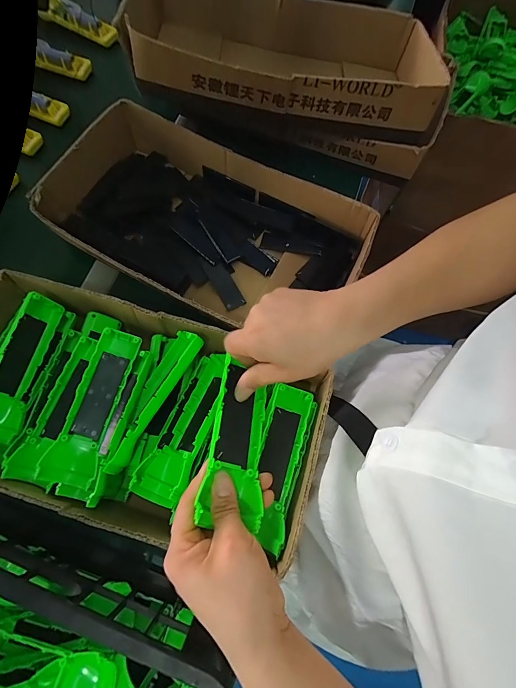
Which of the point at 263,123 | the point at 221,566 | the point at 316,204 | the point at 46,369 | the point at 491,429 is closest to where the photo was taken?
the point at 491,429

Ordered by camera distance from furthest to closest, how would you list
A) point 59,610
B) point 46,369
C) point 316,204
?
point 316,204, point 46,369, point 59,610

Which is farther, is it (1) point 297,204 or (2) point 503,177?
(2) point 503,177

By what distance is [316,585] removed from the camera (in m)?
0.36

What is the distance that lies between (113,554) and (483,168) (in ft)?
2.81

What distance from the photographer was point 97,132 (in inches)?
19.51

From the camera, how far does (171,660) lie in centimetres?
24.3

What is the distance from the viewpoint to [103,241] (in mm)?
503

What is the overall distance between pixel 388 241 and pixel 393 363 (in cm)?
62.4

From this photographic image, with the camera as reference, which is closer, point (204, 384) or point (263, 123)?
point (204, 384)

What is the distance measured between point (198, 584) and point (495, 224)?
34.3 cm

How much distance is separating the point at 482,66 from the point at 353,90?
0.62 m

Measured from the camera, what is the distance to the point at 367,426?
12.33 inches

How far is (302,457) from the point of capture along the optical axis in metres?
0.37

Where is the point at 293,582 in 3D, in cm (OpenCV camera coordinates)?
(3.9, 26.4, 38.0)

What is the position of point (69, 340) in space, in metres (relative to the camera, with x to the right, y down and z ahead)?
(-0.233, -0.004, 0.424)

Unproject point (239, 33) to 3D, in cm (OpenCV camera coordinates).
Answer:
(-3.0, -51.5, 56.8)

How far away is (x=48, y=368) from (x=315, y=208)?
407 millimetres

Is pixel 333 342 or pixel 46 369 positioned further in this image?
pixel 46 369

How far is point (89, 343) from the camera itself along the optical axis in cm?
40.2

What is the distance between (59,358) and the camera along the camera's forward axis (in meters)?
0.41

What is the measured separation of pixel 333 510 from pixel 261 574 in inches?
4.54

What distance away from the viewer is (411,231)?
84.0cm
